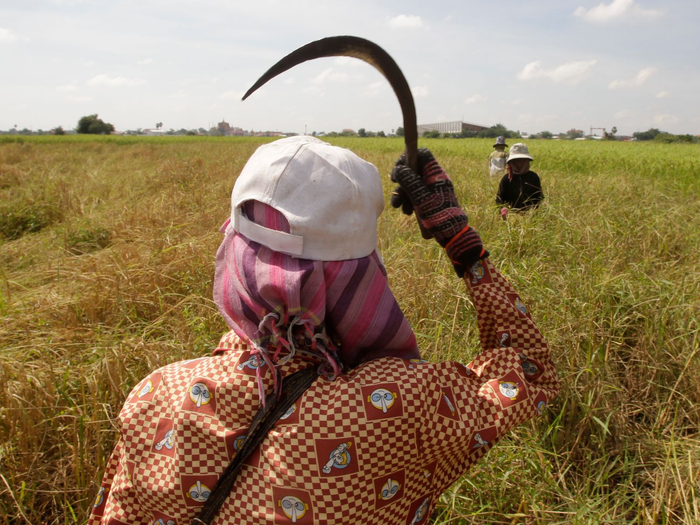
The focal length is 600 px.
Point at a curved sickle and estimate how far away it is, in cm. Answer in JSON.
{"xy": [369, 58], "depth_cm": 82.8}
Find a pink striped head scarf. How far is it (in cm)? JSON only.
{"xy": [307, 299], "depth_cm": 72.6}
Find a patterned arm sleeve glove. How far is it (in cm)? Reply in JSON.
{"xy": [437, 209], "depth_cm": 80.8}
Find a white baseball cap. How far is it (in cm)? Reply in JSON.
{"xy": [311, 199], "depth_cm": 72.7}
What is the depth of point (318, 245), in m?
0.733
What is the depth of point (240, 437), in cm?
73.2
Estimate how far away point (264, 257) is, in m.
0.741
